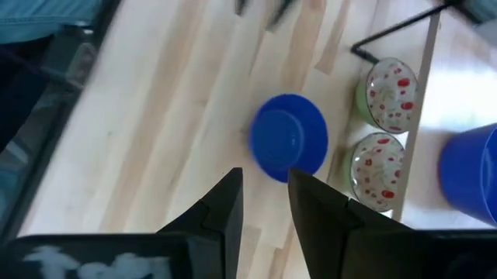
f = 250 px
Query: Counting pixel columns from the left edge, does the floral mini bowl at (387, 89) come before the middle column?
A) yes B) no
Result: B) no
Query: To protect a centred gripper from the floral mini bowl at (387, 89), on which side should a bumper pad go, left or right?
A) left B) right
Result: B) right
